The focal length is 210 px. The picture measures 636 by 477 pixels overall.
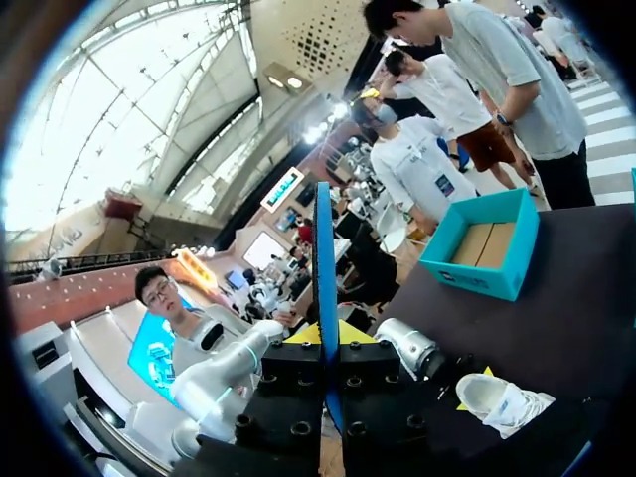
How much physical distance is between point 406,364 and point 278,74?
7499mm

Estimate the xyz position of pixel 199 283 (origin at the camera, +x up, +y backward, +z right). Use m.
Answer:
(-0.910, -4.095, -3.077)

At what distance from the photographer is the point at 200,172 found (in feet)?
17.436

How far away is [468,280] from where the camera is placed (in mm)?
521

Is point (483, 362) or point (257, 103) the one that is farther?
point (257, 103)

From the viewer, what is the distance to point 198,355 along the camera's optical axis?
63.3 centimetres

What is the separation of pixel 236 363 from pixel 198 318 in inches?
19.04

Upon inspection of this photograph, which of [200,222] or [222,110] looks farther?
[200,222]

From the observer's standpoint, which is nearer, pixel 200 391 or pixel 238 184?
pixel 200 391

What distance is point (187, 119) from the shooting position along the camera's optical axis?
3649 millimetres

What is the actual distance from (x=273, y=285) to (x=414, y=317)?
8.517 feet

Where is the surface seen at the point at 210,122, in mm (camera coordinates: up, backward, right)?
(3445, -4444, -3445)

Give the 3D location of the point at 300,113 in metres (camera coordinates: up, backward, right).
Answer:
(4.413, -6.028, -1.059)

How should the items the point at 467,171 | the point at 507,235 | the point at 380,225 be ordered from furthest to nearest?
the point at 467,171 → the point at 380,225 → the point at 507,235

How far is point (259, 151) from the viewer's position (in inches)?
246.83

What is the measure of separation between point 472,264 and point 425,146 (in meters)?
0.656

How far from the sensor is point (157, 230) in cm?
443.8

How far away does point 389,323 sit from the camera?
58.8cm

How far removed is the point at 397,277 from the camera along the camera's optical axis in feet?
7.165

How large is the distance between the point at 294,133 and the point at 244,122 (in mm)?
1813

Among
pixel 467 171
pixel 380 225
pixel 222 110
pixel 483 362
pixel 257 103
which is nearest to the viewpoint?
pixel 483 362

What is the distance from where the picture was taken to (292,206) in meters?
7.195

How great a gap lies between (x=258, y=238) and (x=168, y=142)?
4425mm
